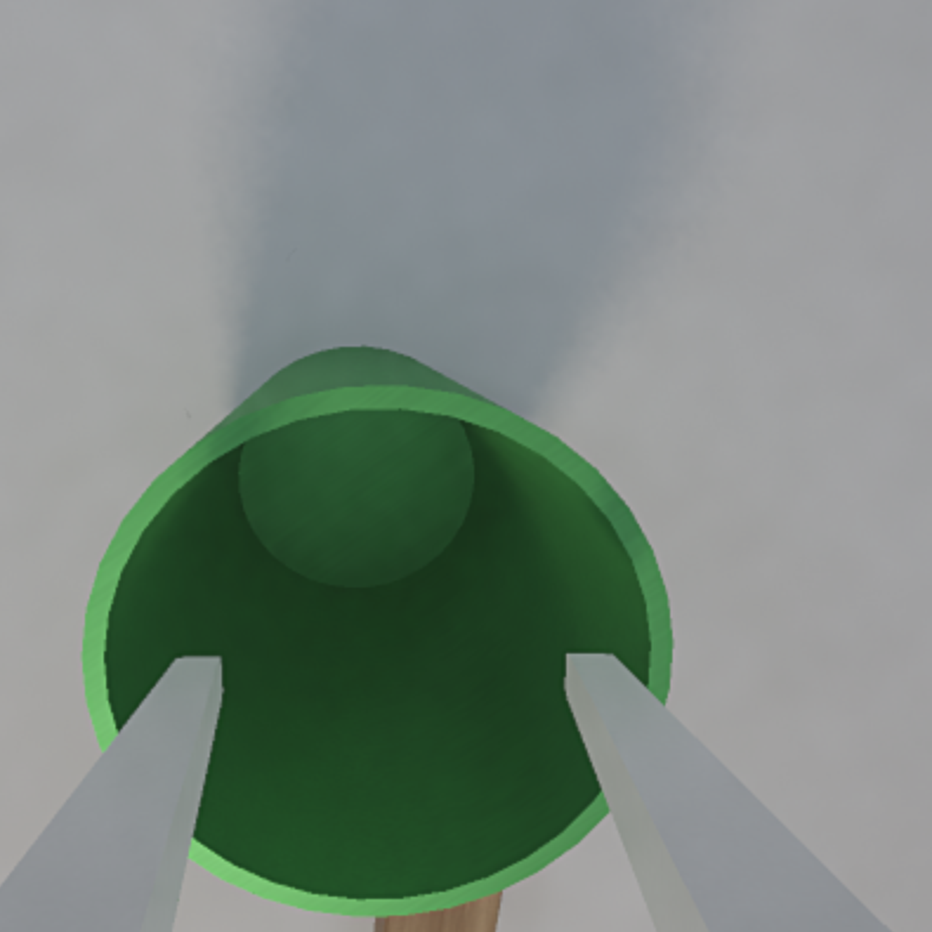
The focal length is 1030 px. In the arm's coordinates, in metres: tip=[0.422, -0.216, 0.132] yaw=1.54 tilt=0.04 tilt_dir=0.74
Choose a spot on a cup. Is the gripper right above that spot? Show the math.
Cup: at (378, 633)
Where the gripper would land: (363, 456)
Error right in the picture ≈ 0.002 m
Error up in the picture ≈ -0.033 m
Picture right, in the arm's axes = (cos(yaw), sin(yaw)) = (cos(1.54), sin(1.54)) = (0.031, 1.000)
Picture up, in the arm's axes = (-sin(yaw), cos(yaw)) = (-1.000, 0.031)
Move = error right × picture right + error up × picture up = 0.002 × (0.031, 1.000) + (-0.033) × (-1.000, 0.031) = (0.033, 0.001) m
Goal = tip + move = (0.422, -0.216) + (0.033, 0.001) = (0.455, -0.215) m
Distance to move = √(0.033² + 0.001²) = 0.033 m
Lined up (within 0.02 m)? 0.033 ≥ 0.02, so no
